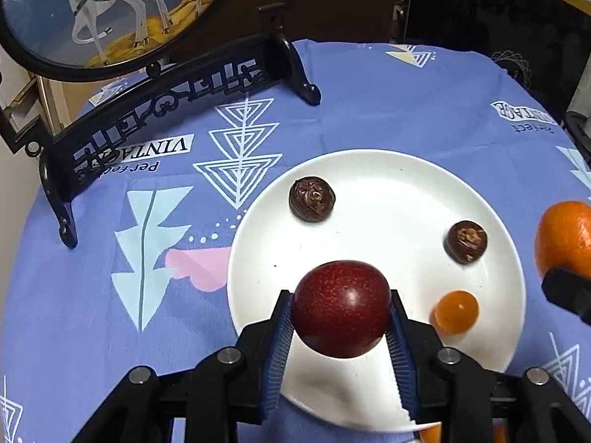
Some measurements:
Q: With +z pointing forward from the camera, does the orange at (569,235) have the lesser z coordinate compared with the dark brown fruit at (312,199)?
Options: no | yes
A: yes
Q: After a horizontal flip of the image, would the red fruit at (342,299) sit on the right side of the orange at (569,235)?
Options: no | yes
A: yes
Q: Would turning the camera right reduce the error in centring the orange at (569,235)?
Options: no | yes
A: yes
